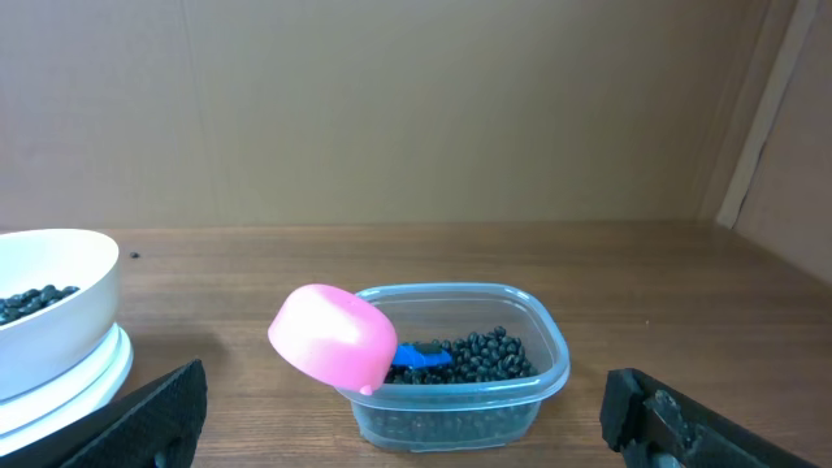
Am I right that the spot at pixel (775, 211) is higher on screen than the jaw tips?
Yes.
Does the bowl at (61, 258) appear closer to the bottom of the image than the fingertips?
No.
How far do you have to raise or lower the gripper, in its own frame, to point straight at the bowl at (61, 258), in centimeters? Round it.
The TCP, moving up or down in the tool frame to center on the bowl at (61, 258), needs to go 10 centimeters down.
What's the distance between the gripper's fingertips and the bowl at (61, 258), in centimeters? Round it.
41 centimeters away.
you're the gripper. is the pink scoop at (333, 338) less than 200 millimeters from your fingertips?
yes
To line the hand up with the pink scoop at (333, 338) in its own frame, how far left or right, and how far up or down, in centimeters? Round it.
The gripper should go 4 centimeters left and 7 centimeters down.
